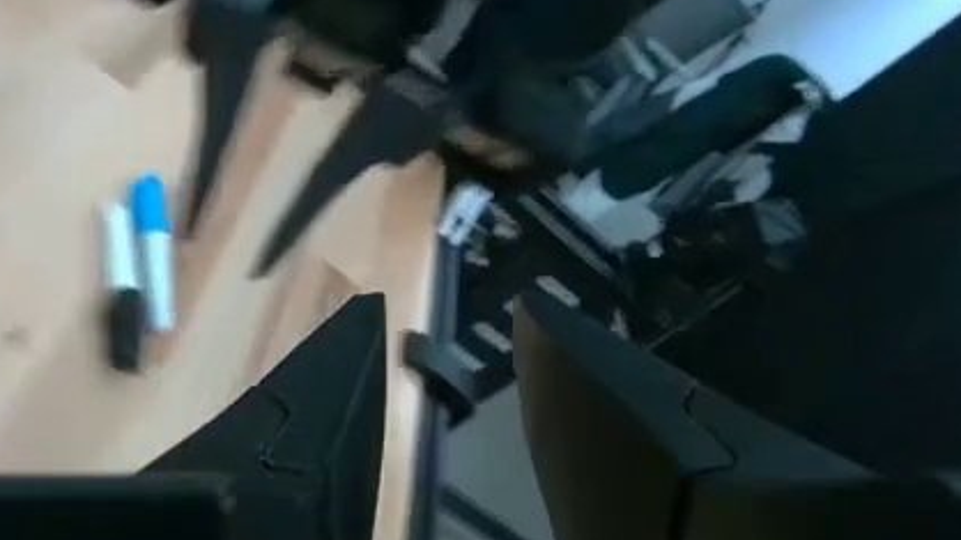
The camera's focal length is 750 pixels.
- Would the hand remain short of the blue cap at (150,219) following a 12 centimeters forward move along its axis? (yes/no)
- yes
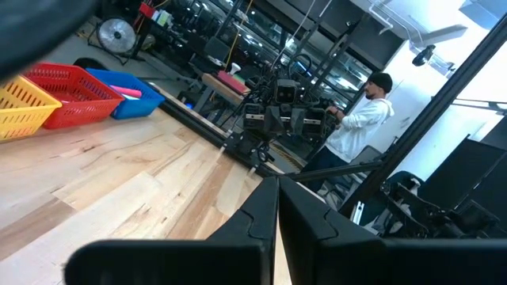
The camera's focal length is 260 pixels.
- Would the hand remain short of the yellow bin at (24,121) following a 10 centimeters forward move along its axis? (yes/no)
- yes
